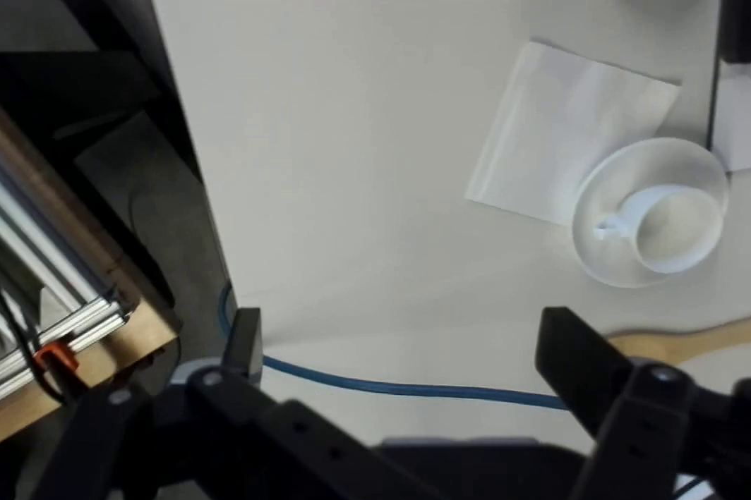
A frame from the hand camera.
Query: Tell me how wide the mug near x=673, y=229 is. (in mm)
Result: 80
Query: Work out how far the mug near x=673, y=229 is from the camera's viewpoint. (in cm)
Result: 41.2
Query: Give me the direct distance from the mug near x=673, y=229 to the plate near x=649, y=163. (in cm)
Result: 6.1
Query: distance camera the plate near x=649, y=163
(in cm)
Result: 39.4
